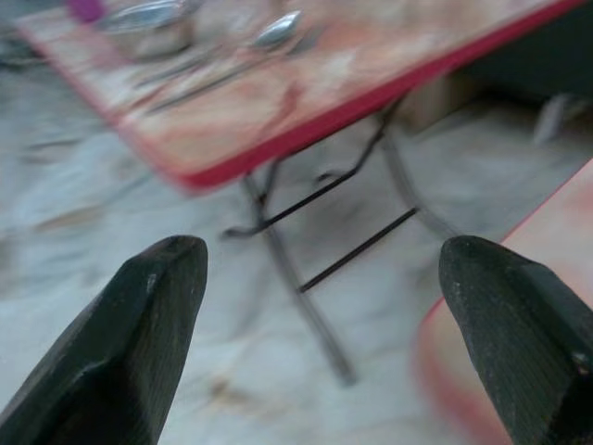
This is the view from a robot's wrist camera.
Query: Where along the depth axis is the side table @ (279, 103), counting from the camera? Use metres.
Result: 0.279m
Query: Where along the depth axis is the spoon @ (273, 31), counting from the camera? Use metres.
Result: 0.385m
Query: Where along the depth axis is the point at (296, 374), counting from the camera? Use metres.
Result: 0.901m
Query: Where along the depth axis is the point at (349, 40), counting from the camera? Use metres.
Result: 0.346m
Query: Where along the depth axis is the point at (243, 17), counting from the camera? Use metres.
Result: 0.441m
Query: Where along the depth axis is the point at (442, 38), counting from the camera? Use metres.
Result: 0.325m
